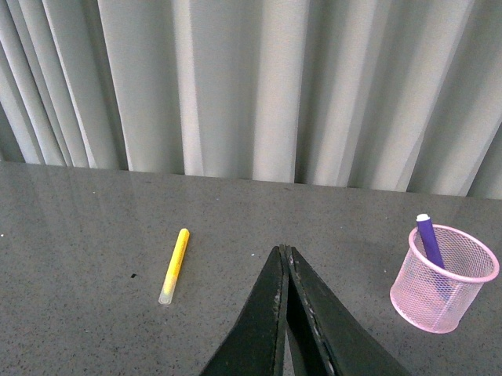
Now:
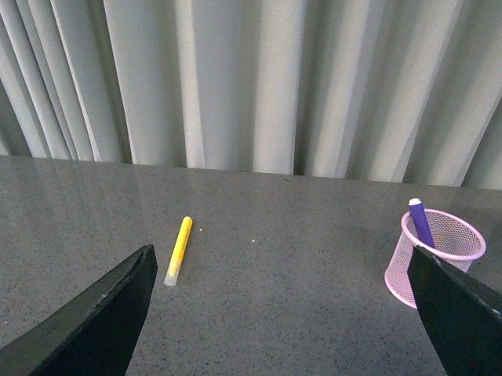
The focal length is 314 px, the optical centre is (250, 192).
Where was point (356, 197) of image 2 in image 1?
[359, 206]
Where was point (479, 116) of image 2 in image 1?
[487, 124]
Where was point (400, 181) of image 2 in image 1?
[404, 190]
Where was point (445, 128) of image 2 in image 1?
[451, 136]
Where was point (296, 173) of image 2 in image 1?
[297, 181]
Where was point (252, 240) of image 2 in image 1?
[252, 254]
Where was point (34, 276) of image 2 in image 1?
[22, 292]
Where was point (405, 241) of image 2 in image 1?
[412, 259]
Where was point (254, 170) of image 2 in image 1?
[254, 178]
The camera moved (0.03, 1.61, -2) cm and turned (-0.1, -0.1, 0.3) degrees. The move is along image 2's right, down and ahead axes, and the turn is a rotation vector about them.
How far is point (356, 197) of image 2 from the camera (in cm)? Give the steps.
Same point in image 1: (359, 206)
Lens distortion: small
Without the rotation = (359, 206) rotated by (0.1, 0.1, -0.3) degrees = (360, 205)
Shift in y = 205 - 197 = 8 px, too small to triangulate
Estimated depth ≈ 61.3 cm
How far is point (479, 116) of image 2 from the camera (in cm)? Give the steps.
Same point in image 1: (487, 124)
Lens distortion: small
Without the rotation = (487, 124) rotated by (0.1, 0.1, -0.3) degrees = (488, 122)
Shift in x = 488 - 479 = 9 px, too small to triangulate
Estimated depth ≈ 57.3 cm
